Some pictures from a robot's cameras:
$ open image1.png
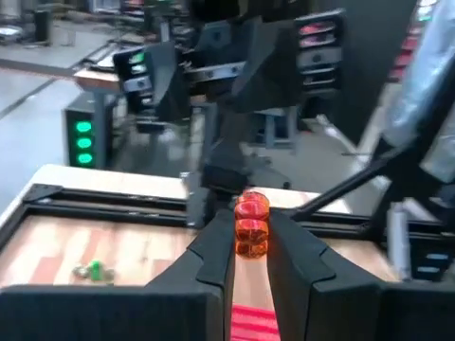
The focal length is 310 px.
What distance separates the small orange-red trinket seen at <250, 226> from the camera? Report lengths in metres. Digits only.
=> 0.10
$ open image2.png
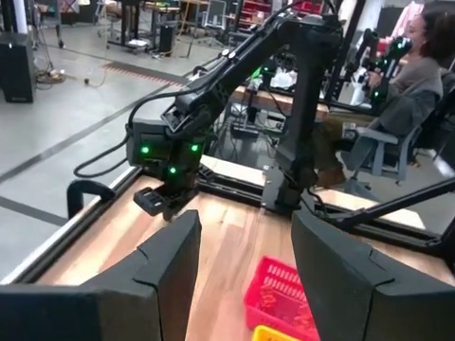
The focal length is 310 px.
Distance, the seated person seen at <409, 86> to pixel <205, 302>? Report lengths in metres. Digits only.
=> 1.64
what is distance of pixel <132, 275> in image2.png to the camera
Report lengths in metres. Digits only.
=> 0.06
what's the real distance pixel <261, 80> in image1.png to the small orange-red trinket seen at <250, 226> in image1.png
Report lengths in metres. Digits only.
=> 0.13
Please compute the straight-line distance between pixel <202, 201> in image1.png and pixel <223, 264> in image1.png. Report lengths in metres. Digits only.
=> 0.59
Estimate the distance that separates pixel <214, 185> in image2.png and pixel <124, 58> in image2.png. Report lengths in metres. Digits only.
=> 5.42
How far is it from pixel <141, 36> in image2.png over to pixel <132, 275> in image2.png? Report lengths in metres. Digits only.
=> 6.62
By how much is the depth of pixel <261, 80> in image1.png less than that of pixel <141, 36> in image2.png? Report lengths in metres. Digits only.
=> 5.70
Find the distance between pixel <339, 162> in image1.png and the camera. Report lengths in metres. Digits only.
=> 3.11
